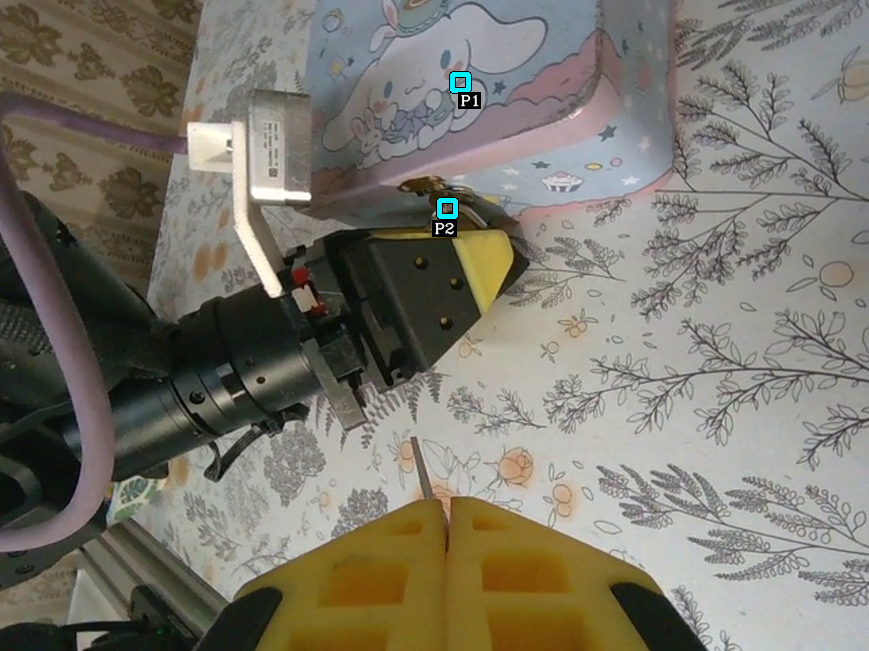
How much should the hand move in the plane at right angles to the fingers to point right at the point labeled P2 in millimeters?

right by 4, then up by 19

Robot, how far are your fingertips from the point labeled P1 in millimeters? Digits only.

168

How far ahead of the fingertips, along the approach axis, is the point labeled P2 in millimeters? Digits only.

166

